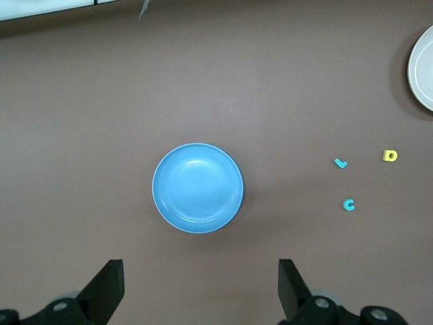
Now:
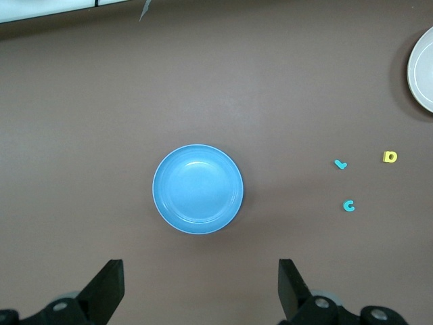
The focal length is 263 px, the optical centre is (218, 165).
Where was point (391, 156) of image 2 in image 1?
[391, 154]
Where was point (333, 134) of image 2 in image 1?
[333, 133]
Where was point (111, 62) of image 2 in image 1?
[111, 61]
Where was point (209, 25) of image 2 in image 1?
[209, 23]
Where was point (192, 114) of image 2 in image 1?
[192, 113]
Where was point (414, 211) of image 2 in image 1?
[414, 210]
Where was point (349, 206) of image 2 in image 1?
[349, 205]
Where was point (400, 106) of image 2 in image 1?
[400, 105]
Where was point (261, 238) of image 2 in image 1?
[261, 237]
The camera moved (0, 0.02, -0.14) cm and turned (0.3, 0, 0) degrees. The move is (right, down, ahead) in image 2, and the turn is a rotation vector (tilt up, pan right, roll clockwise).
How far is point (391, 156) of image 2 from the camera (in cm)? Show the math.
Same point in image 1: (391, 154)
Lens distortion: small
Without the rotation = (391, 154) rotated by (-0.3, 0, 0) degrees = (391, 155)
Parallax in y = 155 - 156 = -1 px, too small to triangulate
Depth ≈ 56.4 cm
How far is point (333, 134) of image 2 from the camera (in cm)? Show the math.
Same point in image 1: (333, 133)
Lens distortion: small
Without the rotation = (333, 133) rotated by (-0.3, 0, 0) degrees = (333, 134)
Parallax in x = 333 - 333 = 0 px, too small to triangulate
Depth ≈ 56.9 cm
